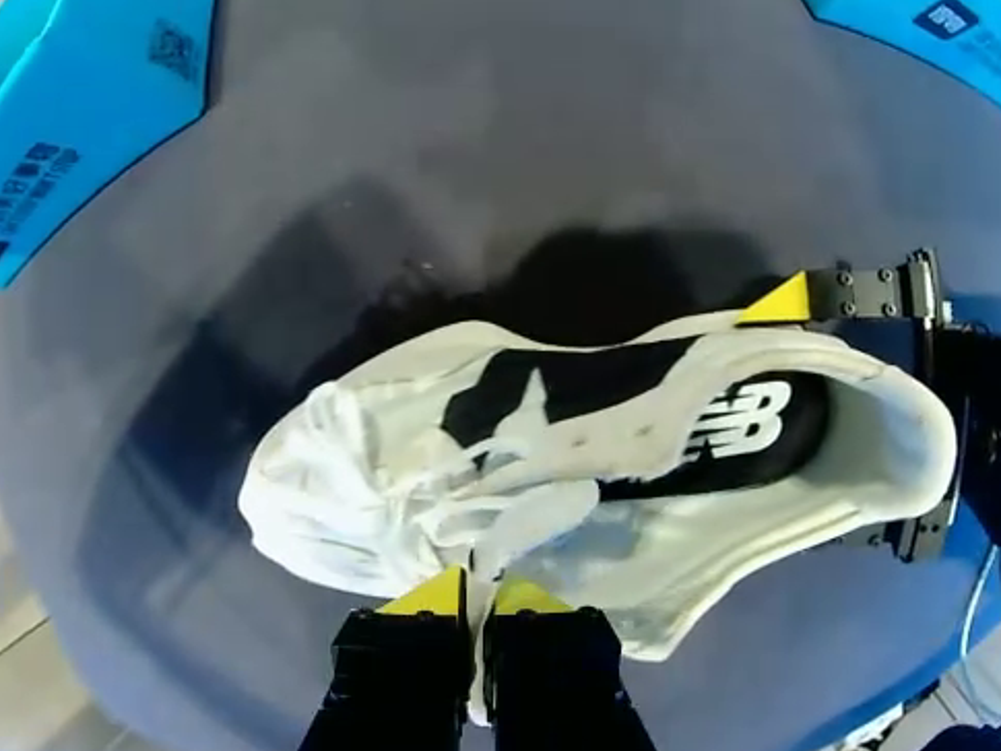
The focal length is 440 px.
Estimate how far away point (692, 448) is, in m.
0.16
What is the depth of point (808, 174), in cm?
16.2
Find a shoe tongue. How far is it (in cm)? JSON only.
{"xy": [545, 512], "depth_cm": 10.8}
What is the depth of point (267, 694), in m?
0.28
